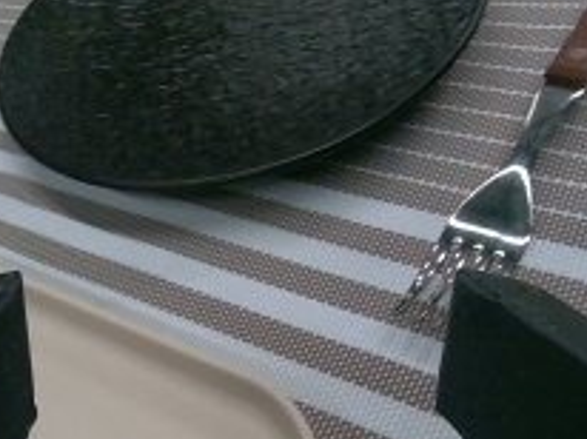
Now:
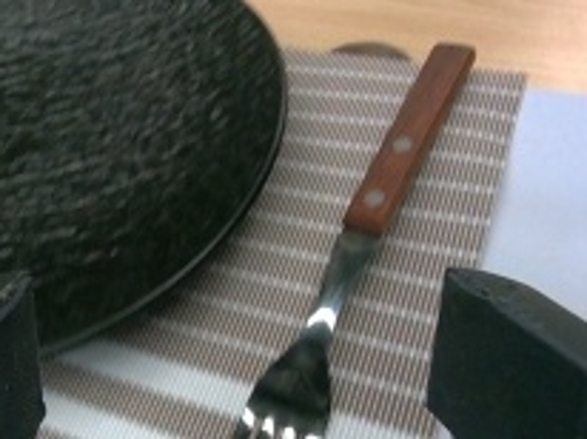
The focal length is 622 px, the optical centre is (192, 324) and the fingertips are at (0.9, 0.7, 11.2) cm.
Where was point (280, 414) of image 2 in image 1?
[478, 239]
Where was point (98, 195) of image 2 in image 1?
[302, 56]
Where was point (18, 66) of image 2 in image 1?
out of view
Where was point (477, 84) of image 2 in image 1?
out of view
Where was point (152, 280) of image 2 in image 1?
[341, 131]
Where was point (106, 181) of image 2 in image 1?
[310, 46]
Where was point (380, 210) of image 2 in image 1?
[586, 60]
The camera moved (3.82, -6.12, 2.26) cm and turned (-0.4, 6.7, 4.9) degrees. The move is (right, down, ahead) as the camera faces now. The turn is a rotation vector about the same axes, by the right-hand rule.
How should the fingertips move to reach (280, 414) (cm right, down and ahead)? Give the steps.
In image 1: (478, 239)
Lens distortion: small
With the camera's turn undone = (478, 239) rotated by (0.4, -6.7, -4.9) degrees = (386, 218)
Disparity in y = 218 - 414 = -196 px
Pixels from centre = 218 - 324 = -106 px
Depth = (focal length × move down - pixels from centre × move ahead) / disparity = (622 × (-6.12) - (-106) × 2.26) / (-196) = (-3806.64 - (-239.56)) / (-196) = -3567.08 / (-196) = 18.2 cm
Right of the camera = (x - centre x) × depth / focal length = (280 - 192) × 18.2 / 622 = 2.6 cm
Down from the camera = (y - centre y) × depth / focal length = (414 - 324) × 18.2 / 622 = 2.6 cm
Offset = (right, down, depth) - fingertips = (2.6, 2.6, 18.2) - (0.9, 0.7, 11.2) = (1.7, 1.9, 7.0) cm
Is that point where the fingertips would close? no
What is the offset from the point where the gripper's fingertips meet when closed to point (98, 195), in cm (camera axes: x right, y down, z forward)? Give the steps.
In image 1: (302, 56)
Lens distortion: small
With the camera's turn undone = (302, 56) rotated by (0.4, -6.7, -4.9) degrees = (205, 49)
Disparity in y = 49 - 195 = -146 px
Pixels from centre = 49 - 324 = -275 px
Depth = (focal length × move down - pixels from centre × move ahead) / disparity = (622 × (-6.12) - (-275) × 2.26) / (-146) = (-3806.64 - (-621.5)) / (-146) = -3185.14 / (-146) = 21.8 cm
Right of the camera = (x - centre x) × depth / focal length = (98 - 192) × 21.8 / 622 = -3.3 cm
Down from the camera = (y - centre y) × depth / focal length = (195 - 324) × 21.8 / 622 = -4.5 cm
Offset = (right, down, depth) - fingertips = (-3.3, -4.5, 21.8) - (0.9, 0.7, 11.2) = (-4.2, -5.2, 10.6) cm
Is that point where the fingertips would close? no
